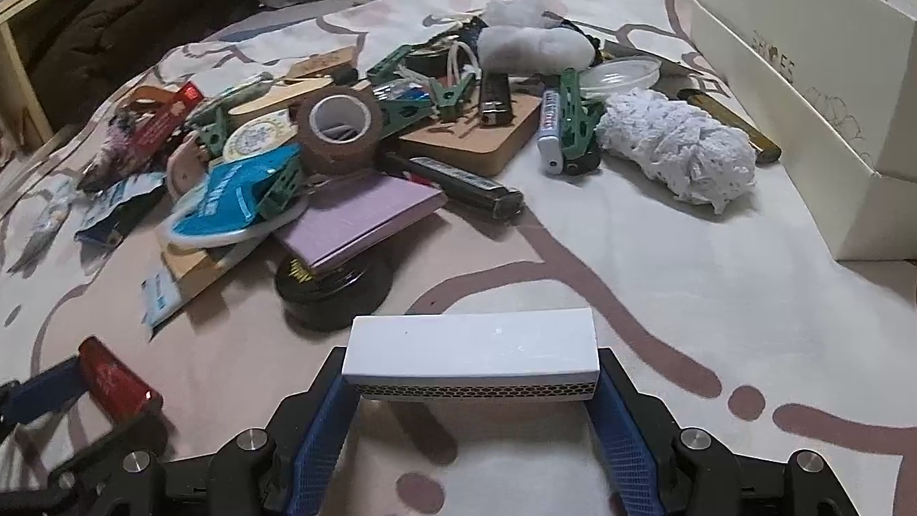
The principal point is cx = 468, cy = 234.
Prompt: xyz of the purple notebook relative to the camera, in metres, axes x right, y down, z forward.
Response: (-0.046, -0.011, 0.170)

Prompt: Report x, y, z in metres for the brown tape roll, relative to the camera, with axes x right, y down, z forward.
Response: (-0.064, -0.056, 0.193)

